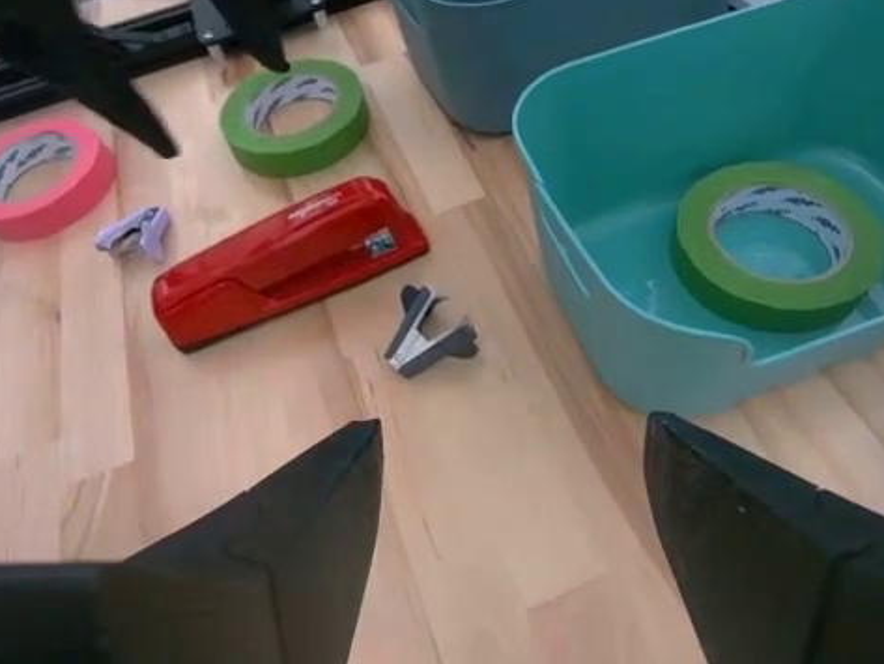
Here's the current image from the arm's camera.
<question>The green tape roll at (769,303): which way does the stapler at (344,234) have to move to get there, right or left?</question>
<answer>right</answer>
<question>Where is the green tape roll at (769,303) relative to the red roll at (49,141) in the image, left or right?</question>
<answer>right</answer>
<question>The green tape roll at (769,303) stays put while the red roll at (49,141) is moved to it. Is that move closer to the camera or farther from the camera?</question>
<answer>closer</answer>
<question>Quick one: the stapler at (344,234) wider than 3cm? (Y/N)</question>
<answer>Y.</answer>
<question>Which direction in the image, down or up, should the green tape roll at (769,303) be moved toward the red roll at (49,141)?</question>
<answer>up</answer>
